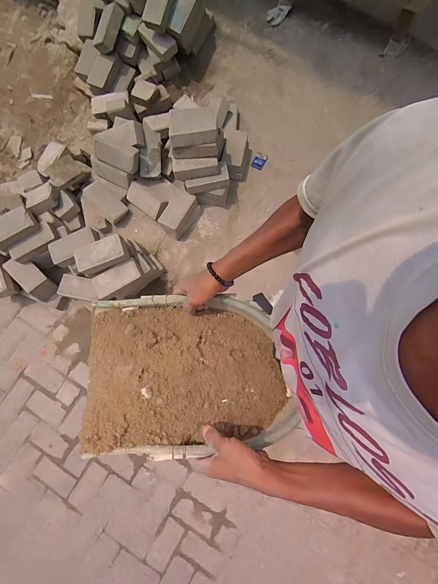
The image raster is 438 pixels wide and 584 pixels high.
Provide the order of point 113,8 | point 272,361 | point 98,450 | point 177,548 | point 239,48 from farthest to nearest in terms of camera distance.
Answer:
1. point 239,48
2. point 113,8
3. point 177,548
4. point 272,361
5. point 98,450

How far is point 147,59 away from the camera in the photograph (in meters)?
1.45

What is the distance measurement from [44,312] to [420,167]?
1563 mm

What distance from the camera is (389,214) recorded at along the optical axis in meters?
0.21

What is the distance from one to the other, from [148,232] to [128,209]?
15.9cm

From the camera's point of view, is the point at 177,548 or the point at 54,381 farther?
the point at 54,381

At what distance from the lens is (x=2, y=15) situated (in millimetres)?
1624

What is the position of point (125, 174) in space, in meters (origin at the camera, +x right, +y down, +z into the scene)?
(-0.440, -0.555, 1.343)

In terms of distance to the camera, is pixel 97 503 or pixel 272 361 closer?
pixel 272 361

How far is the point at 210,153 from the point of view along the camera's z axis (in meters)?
1.22

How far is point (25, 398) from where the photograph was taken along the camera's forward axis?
4.267 ft

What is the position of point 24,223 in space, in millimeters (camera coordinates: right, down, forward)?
(-823, -292, 1204)

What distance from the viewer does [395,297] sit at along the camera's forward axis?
204 mm

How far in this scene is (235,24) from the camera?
1.47 m

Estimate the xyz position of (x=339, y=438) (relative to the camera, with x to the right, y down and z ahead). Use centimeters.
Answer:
(12.8, 15.6, 30.2)

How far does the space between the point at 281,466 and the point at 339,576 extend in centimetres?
118.4

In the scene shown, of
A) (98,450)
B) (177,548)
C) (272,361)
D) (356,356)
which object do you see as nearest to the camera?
(356,356)

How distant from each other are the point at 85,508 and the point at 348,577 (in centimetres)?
109.9

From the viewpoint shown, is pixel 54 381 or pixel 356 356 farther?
pixel 54 381

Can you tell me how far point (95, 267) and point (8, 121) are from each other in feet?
3.95

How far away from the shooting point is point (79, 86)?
1578 mm

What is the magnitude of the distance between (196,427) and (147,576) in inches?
44.81

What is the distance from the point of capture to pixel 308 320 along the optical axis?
0.30m
